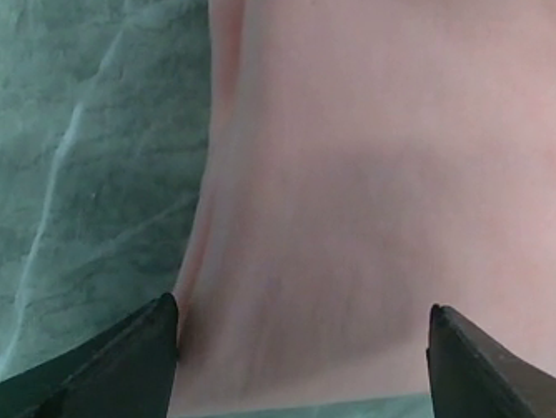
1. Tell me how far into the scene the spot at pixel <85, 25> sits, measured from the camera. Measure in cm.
14.6 cm.
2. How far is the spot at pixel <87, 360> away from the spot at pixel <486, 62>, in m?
0.122 m.
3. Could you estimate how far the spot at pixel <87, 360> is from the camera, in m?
0.106 m.
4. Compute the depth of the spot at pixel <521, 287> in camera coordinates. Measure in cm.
19.0 cm.
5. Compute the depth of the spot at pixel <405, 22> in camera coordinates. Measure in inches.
6.3 in.
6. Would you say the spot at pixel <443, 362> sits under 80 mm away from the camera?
No.
